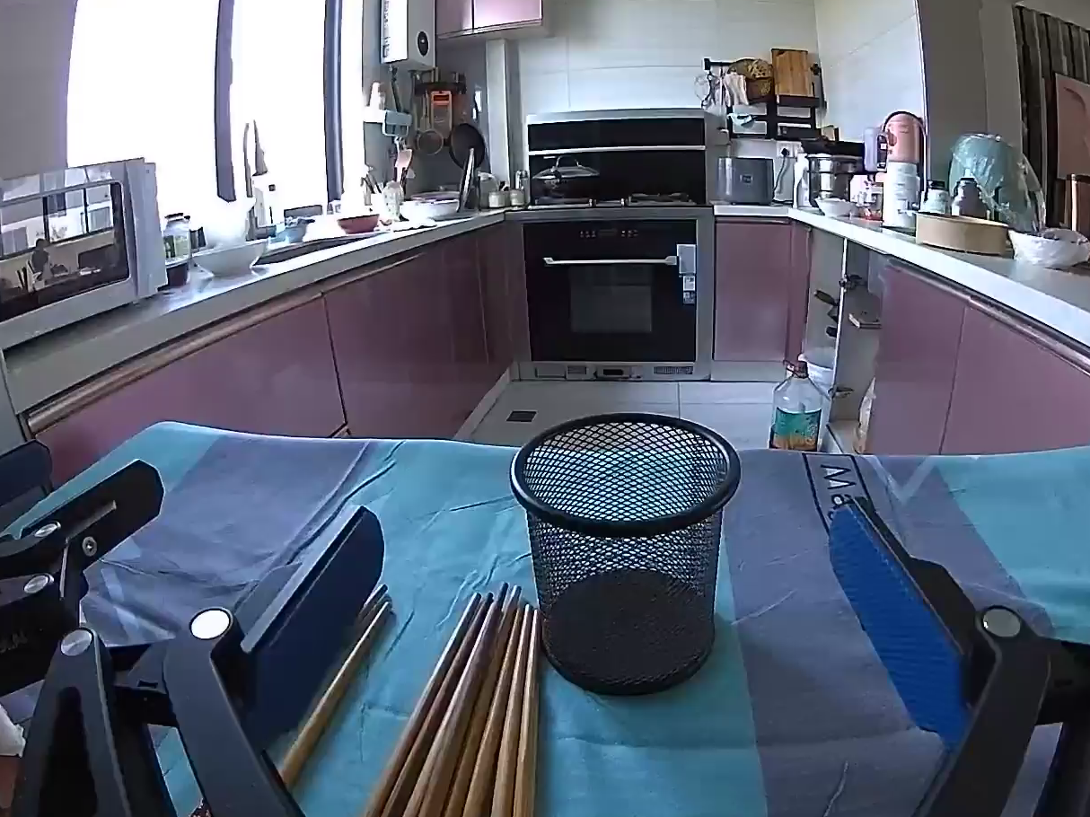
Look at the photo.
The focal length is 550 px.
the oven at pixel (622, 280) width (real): 85 cm
